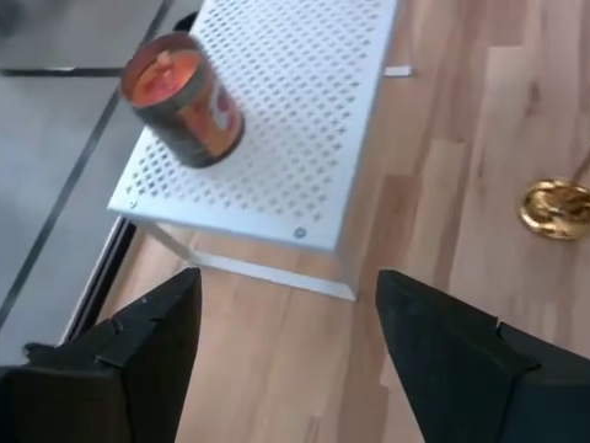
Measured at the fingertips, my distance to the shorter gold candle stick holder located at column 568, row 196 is 0.400 metres.
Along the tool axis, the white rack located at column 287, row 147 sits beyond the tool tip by 0.248 metres.
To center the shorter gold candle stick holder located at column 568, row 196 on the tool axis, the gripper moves 0.291 metres right and 0.048 metres down.
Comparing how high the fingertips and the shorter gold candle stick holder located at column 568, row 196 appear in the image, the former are lower.
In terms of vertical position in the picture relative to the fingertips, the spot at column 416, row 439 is further down.
